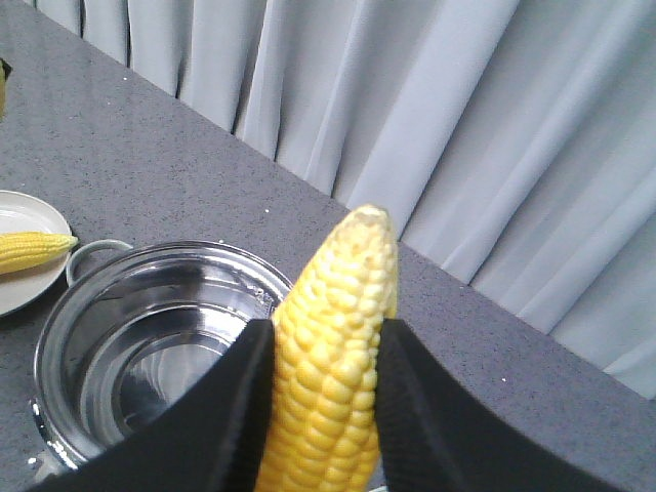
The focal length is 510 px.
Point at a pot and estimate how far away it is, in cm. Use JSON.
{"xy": [137, 328], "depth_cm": 52.3}
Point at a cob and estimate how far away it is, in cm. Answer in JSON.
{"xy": [322, 438], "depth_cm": 11.2}
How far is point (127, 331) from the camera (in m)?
0.51
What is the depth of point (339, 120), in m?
0.72
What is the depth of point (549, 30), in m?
0.54
